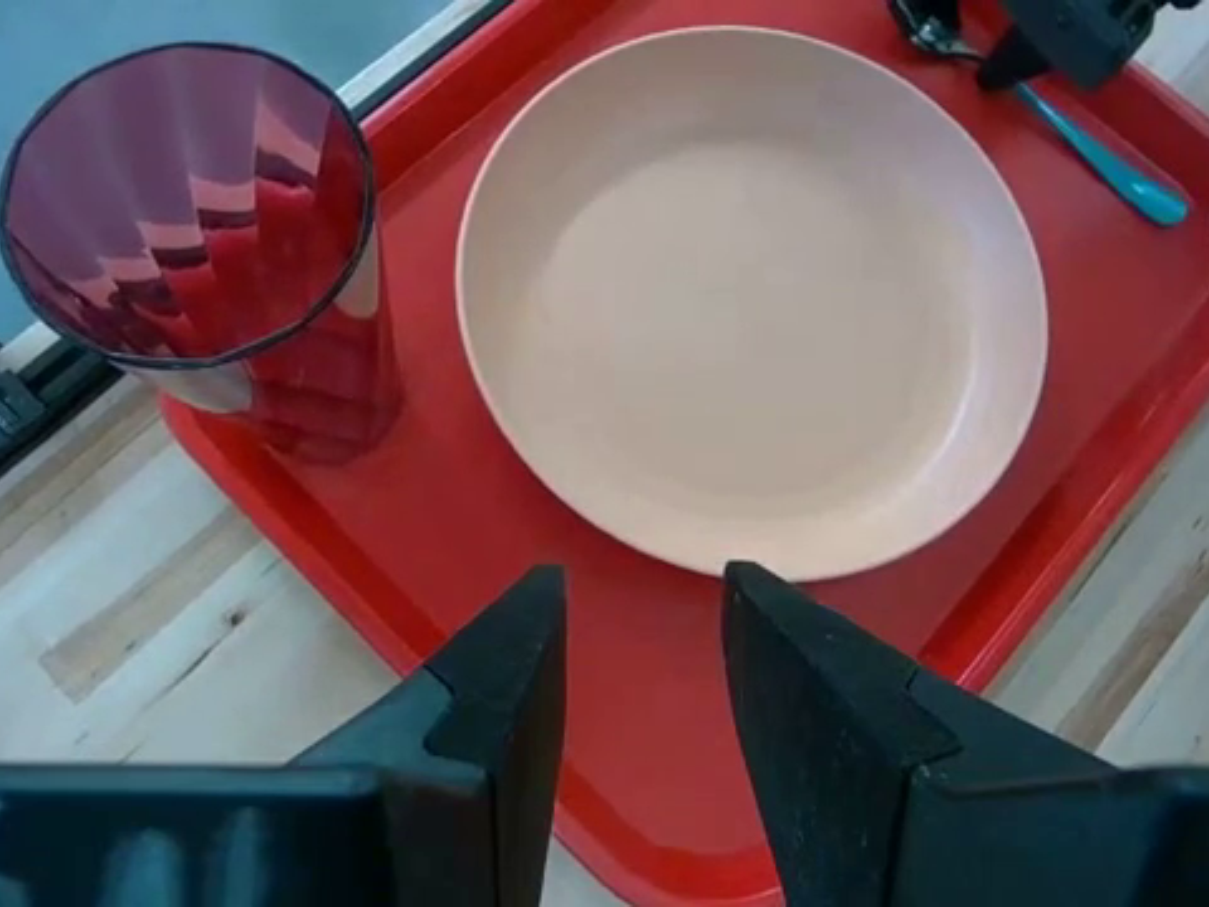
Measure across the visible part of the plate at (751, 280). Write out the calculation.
Physical span ≈ 25.1 cm
Edges: (456, 278), (1045, 327)
Apparent span = √((1045 − 456)² + (327 − 278)²) = 591 px
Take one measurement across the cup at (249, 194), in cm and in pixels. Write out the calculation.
Physical span ≈ 9.0 cm
Edges: (154, 380), (310, 75)
Apparent span = √((310 − 154)² + (380 − 75)²) = 343 px
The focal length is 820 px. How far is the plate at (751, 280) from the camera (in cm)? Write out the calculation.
Distance from the camera = focal length × physical span / apparent span = 820 × 25.1 / 591 = 34.8 cm
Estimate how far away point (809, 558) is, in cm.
32.1
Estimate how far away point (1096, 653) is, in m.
0.353
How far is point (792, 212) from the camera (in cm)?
38.3
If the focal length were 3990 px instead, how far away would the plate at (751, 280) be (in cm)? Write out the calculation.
Distance from the camera = focal length × physical span / apparent span = 3990 × 25.1 / 591 = 169.5 cm
